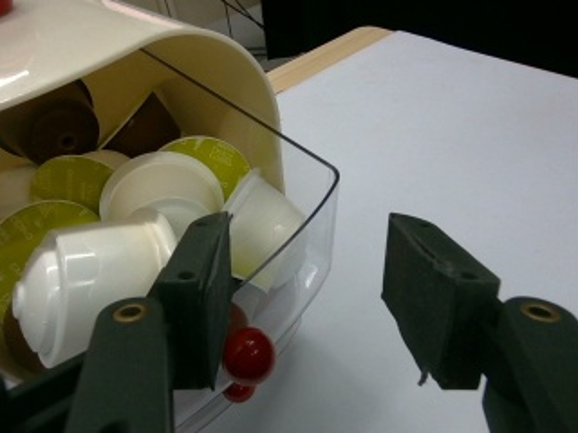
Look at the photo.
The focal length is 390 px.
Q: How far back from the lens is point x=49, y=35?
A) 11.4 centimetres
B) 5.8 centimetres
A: A
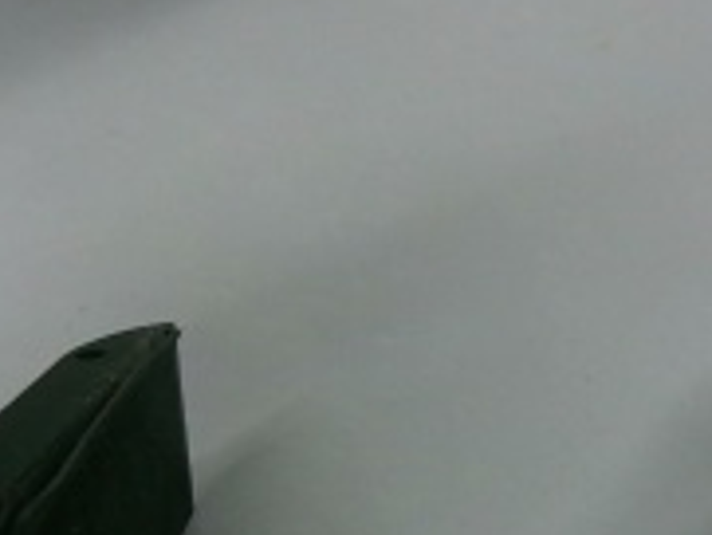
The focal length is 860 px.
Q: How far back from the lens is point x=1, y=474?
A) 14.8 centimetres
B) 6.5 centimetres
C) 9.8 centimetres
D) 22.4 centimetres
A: B
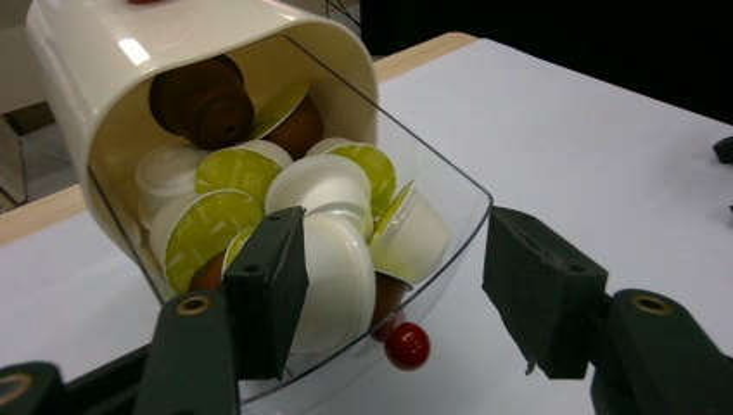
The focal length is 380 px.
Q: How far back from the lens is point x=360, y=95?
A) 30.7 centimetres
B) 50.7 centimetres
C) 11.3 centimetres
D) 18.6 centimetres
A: D
